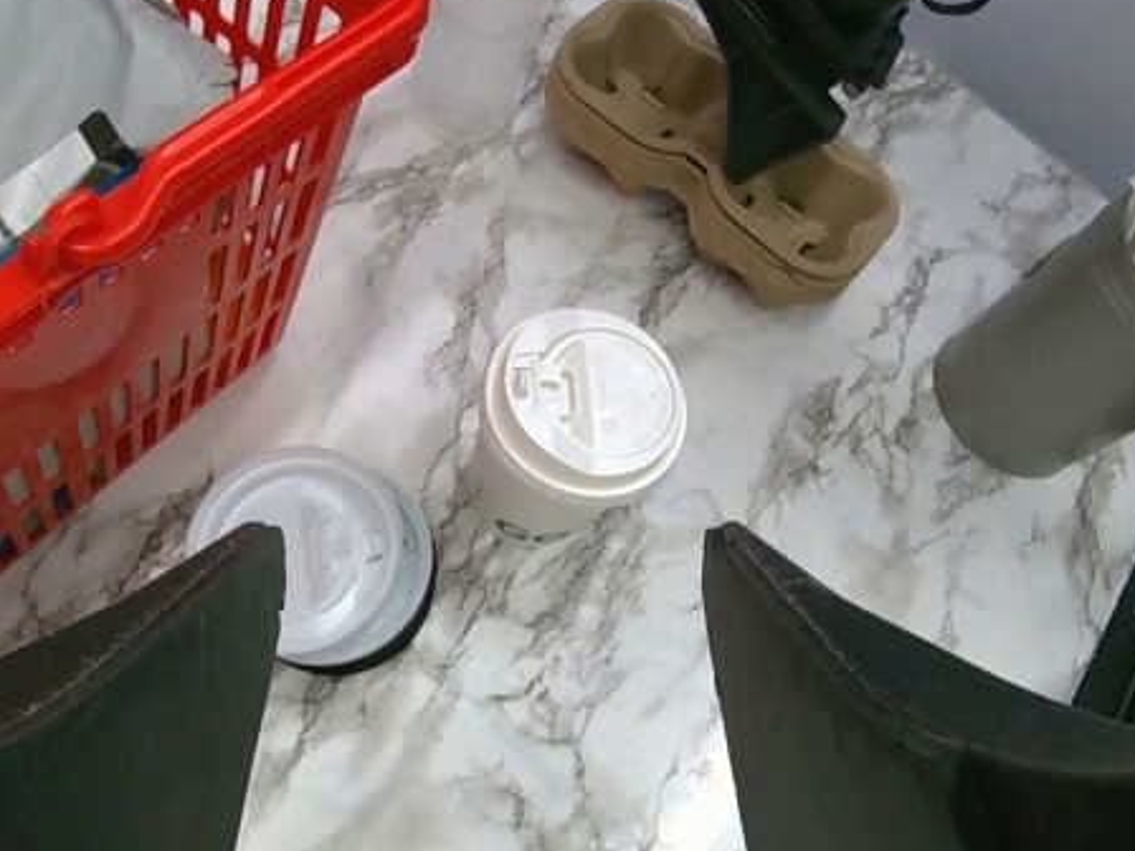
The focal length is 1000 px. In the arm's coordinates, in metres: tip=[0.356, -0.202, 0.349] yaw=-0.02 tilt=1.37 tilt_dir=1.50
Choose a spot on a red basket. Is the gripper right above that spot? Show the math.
Red basket: at (221, 181)
Where the gripper would land: (346, 812)
Gap right in the picture ≈ -0.063 m
Gap up in the picture ≈ 0.142 m
Picture right, in the arm's axes = (cos(yaw), sin(yaw)) = (cos(-0.02), sin(-0.02)) = (1.000, -0.020)
Picture up, in the arm's axes = (-sin(yaw), cos(yaw)) = (0.020, 1.000)
Move = gap right · picture right + gap up · picture up = -0.063 · (1.000, -0.020) + 0.142 · (0.020, 1.000) = (-0.060, 0.143) m
New position = tip + move = (0.356, -0.202) + (-0.060, 0.143) = (0.296, -0.059) m
Length of the move = √((-0.060)² + 0.143²) = 0.155 m
Lined up (within 0.02 m)? 0.155 ≥ 0.02, so no
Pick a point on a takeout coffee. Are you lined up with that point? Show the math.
Takeout coffee: at (581, 421)
Where the gripper would land: (346, 812)
Gap right in the picture ≈ 0.075 m
Gap up in the picture ≈ 0.137 m
Picture right, in the arm's axes = (cos(yaw), sin(yaw)) = (cos(-0.02), sin(-0.02)) = (1.000, -0.020)
Picture up, in the arm's axes = (-sin(yaw), cos(yaw)) = (0.020, 1.000)
Move = gap right · picture right + gap up · picture up = 0.075 · (1.000, -0.020) + 0.137 · (0.020, 1.000) = (0.078, 0.136) m
New position = tip + move = (0.356, -0.202) + (0.078, 0.136) = (0.434, -0.066) m
Length of the move = √(0.078² + 0.136²) = 0.157 m
Lined up (within 0.02 m)? 0.157 ≥ 0.02, so no
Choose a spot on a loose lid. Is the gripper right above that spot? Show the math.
Loose lid: at (317, 555)
Where the gripper would land: (346, 812)
Gap right in the picture ≈ -0.023 m
Gap up in the picture ≈ 0.100 m
Picture right, in the arm's axes = (cos(yaw), sin(yaw)) = (cos(-0.02), sin(-0.02)) = (1.000, -0.020)
Picture up, in the arm's axes = (-sin(yaw), cos(yaw)) = (0.020, 1.000)
Move = gap right · picture right + gap up · picture up = -0.023 · (1.000, -0.020) + 0.100 · (0.020, 1.000) = (-0.021, 0.100) m
New position = tip + move = (0.356, -0.202) + (-0.021, 0.100) = (0.335, -0.102) m
Length of the move = √((-0.021)² + 0.100²) = 0.102 m
Lined up (within 0.02 m)? 0.102 ≥ 0.02, so no
